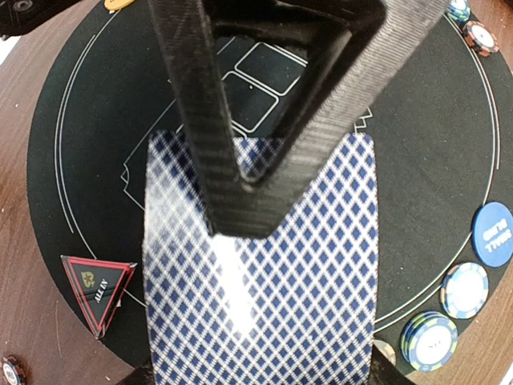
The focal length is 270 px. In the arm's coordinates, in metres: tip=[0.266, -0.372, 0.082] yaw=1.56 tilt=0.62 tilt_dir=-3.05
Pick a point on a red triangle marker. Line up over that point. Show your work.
Red triangle marker: pixel (98, 282)
Going straight down, the gripper lands at: (266, 340)
Error right in the picture ~ -0.126 m
Error up in the picture ~ 0.008 m
Picture right, in the arm's axes = (cos(yaw), sin(yaw)) = (cos(1.56), sin(1.56)) = (0.011, 1.000)
Picture up, in the arm's axes = (-sin(yaw), cos(yaw)) = (-1.000, 0.011)
Move = error right * picture right + error up * picture up = -0.126 * (0.011, 1.000) + 0.008 * (-1.000, 0.011) = (-0.009, -0.126) m
New position = tip + move = (0.266, -0.372) + (-0.009, -0.126) = (0.257, -0.498) m
Length of the move = sqrt((-0.009)**2 + (-0.126)**2) = 0.126 m
Lined up before the move (within 0.02 m)? 0.126 >= 0.02, so no
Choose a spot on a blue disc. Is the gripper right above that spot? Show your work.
Blue disc: pixel (492, 237)
Going straight down, the gripper lands at: (266, 340)
Error right in the picture ~ 0.163 m
Error up in the picture ~ 0.037 m
Picture right, in the arm's axes = (cos(yaw), sin(yaw)) = (cos(1.56), sin(1.56)) = (0.011, 1.000)
Picture up, in the arm's axes = (-sin(yaw), cos(yaw)) = (-1.000, 0.011)
Move = error right * picture right + error up * picture up = 0.163 * (0.011, 1.000) + 0.037 * (-1.000, 0.011) = (-0.035, 0.163) m
New position = tip + move = (0.266, -0.372) + (-0.035, 0.163) = (0.231, -0.209) m
Length of the move = sqrt((-0.035)**2 + 0.163**2) = 0.167 m
Lined up (within 0.02 m)? 0.167 >= 0.02, so no
